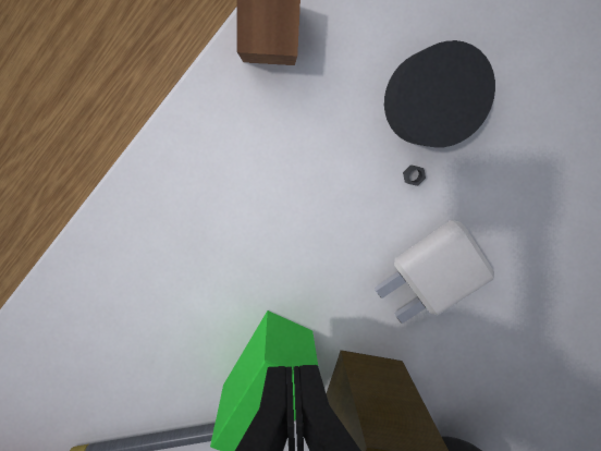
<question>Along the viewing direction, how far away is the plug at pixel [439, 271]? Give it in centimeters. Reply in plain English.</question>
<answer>In this image, the depth of the plug at pixel [439, 271] is roughly 18.3cm.</answer>
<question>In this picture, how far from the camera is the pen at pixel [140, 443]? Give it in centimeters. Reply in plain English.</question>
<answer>From the viewpoint of this photo, the pen at pixel [140, 443] is 21.5cm away.</answer>
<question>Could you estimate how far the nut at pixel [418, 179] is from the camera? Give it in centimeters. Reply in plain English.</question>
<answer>The nut at pixel [418, 179] has a depth from the camera of 17.9cm.</answer>
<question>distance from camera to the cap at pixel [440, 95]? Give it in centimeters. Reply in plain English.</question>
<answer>The distance between the camera and the cap at pixel [440, 95] comes out to 15.1cm.</answer>
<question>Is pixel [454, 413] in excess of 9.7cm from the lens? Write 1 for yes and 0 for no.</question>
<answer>1</answer>
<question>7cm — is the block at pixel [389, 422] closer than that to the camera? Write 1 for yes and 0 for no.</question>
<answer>0</answer>
